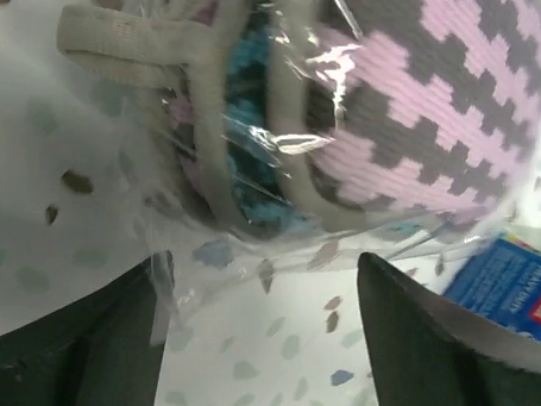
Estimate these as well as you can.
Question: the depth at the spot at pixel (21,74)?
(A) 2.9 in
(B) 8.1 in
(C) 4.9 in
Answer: (C) 4.9 in

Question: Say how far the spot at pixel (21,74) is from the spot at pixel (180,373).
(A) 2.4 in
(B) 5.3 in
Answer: (B) 5.3 in

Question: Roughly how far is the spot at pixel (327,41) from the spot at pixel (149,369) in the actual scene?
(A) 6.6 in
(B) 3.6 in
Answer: (B) 3.6 in

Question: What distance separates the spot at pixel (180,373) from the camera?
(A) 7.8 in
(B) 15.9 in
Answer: (A) 7.8 in

